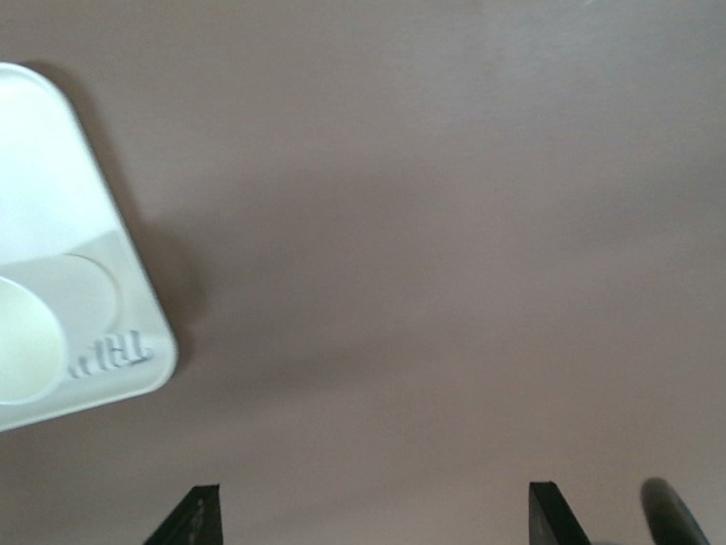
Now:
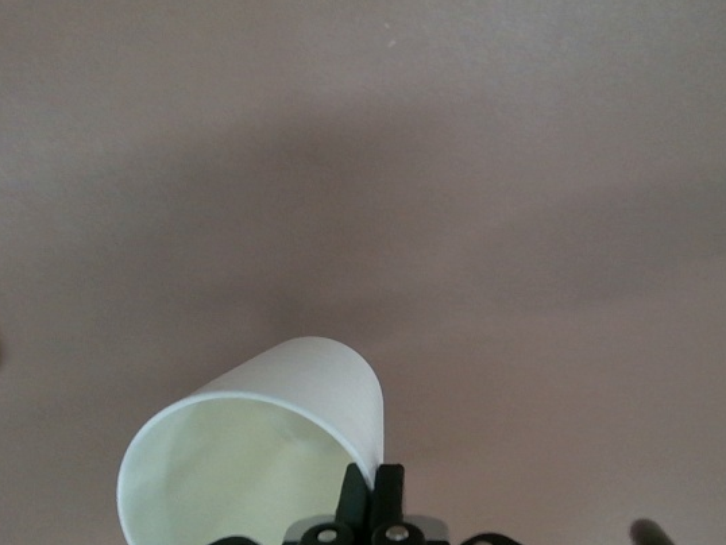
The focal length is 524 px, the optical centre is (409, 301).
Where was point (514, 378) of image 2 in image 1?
[700, 323]
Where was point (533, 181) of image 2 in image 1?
[719, 123]
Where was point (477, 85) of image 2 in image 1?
[667, 35]
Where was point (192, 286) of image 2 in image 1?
[390, 258]
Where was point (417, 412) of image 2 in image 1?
[605, 367]
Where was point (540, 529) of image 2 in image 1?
[723, 482]
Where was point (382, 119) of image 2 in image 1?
[579, 75]
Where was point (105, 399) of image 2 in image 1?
[296, 386]
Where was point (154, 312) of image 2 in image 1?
[351, 288]
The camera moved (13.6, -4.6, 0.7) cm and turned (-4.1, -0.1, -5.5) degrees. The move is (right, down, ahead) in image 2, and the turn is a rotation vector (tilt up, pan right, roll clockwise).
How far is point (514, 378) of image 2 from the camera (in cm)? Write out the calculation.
Same point in image 1: (700, 323)
Lens distortion: small
Corrected for the turn = (700, 323) rotated by (4.1, 0.1, 5.5) degrees = (699, 313)
Disparity in x = 699 - 514 = 185 px
Pixels from centre = 699 - 409 = 290 px
Depth = (focal length × move right - pixels from centre × move ahead) / disparity = (524 × 13.6 - 290 × 0.7) / 185 = (7126.4 - 203) / 185 = 6923.4 / 185 = 37.4 cm
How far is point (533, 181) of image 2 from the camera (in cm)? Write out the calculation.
Same point in image 1: (719, 123)
Lens distortion: small
Corrected for the turn = (719, 123) rotated by (4.1, 0.1, 5.5) degrees = (746, 112)
Disparity in x = 746 - 533 = 213 px
Pixels from centre = 746 - 409 = 337 px
Depth = (focal length × move right - pixels from centre × move ahead) / disparity = (524 × 13.6 - 337 × 0.7) / 213 = (7126.4 - 235.9) / 213 = 6890.5 / 213 = 32.3 cm
